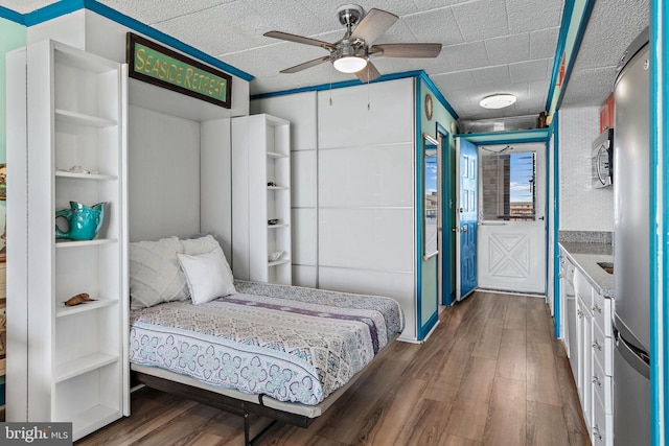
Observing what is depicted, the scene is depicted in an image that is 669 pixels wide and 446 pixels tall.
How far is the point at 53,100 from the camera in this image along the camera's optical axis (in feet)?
7.08

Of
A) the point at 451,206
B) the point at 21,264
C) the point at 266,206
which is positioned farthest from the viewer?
the point at 451,206

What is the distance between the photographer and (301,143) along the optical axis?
14.2 ft

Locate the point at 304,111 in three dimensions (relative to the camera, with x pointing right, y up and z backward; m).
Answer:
(-0.31, 1.17, -4.32)

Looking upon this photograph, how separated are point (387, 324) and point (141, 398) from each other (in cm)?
175

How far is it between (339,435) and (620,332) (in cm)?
160

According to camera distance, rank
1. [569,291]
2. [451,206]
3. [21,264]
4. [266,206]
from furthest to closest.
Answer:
[451,206], [266,206], [569,291], [21,264]

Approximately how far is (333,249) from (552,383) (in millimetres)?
2213

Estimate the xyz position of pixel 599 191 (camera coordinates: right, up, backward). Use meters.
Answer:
(2.37, 0.28, -3.68)

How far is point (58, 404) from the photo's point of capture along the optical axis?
2277 mm

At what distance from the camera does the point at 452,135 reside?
213 inches

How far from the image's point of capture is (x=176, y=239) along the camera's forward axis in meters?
3.29

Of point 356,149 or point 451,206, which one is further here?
point 451,206

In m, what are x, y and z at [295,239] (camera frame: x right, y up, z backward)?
(-0.42, -0.18, -4.44)

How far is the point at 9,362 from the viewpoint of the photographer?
7.77 feet

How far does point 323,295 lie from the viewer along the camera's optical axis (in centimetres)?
326

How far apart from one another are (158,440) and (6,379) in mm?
970

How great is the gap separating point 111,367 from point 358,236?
2.40m

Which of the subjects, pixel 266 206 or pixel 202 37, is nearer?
pixel 202 37

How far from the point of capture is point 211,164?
4.03 metres

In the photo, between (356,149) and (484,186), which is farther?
(484,186)

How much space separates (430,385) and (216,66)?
10.3 feet

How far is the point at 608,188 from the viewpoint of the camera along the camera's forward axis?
11.7ft
